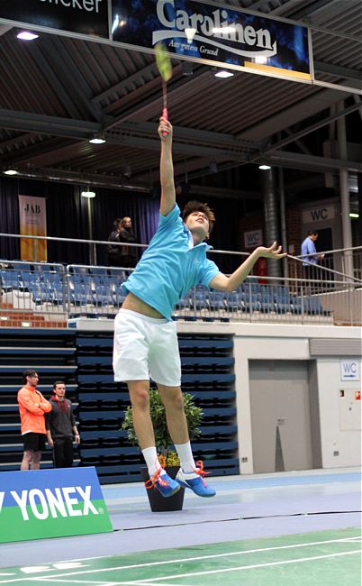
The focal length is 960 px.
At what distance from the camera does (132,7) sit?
15875mm

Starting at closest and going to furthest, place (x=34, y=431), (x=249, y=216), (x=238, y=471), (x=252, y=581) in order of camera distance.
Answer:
(x=252, y=581)
(x=34, y=431)
(x=238, y=471)
(x=249, y=216)

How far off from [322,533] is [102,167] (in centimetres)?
2287

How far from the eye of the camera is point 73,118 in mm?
23922

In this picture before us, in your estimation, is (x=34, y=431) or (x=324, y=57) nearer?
(x=34, y=431)

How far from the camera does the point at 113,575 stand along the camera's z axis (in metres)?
5.28

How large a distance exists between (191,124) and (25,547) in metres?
19.6

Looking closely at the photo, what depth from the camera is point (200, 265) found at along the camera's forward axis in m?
7.09

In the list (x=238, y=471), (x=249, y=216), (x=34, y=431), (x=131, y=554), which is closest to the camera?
(x=131, y=554)

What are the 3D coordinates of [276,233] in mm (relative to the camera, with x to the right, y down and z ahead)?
(3050, -1894, 30797)

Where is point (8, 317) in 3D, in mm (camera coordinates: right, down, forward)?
(-3315, 476, 18438)

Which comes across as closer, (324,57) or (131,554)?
(131,554)

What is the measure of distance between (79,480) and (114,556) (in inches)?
77.8

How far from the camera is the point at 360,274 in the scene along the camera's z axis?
26141mm

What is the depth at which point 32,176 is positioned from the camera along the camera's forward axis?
92.2 ft

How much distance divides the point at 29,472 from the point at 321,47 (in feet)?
53.5

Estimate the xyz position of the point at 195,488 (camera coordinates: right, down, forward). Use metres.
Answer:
(0.11, 1.46, 7.20)

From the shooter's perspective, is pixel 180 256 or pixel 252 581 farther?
pixel 180 256

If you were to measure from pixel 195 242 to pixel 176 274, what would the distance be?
0.41 m

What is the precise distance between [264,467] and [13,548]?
50.4ft

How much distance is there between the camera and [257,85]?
24016 mm

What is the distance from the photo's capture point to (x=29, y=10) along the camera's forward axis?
1466 cm

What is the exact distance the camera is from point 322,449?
75.3 ft
